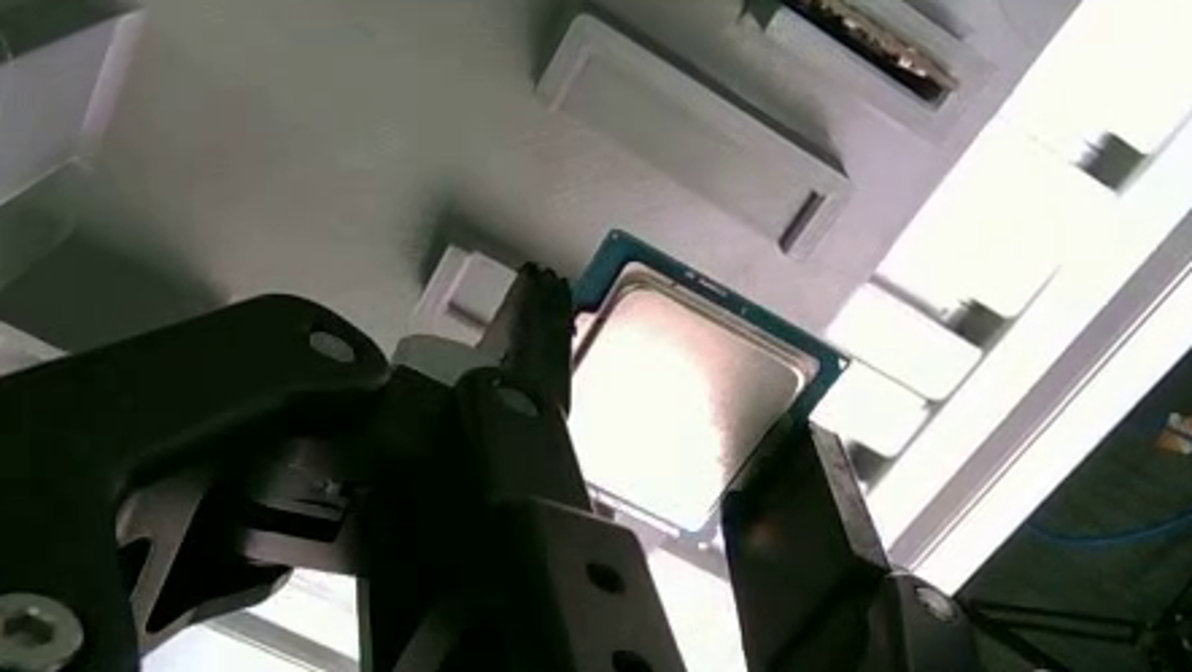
[request] Figure out the length of the shallow rectangle at pixel (718, 152).
A) 58 millimetres B) 39 millimetres C) 26 millimetres
[reply] A)
[request] What's the grasp width for the shallow rectangle at pixel (718, 152)? No need to be exact.
[reply] 18 millimetres
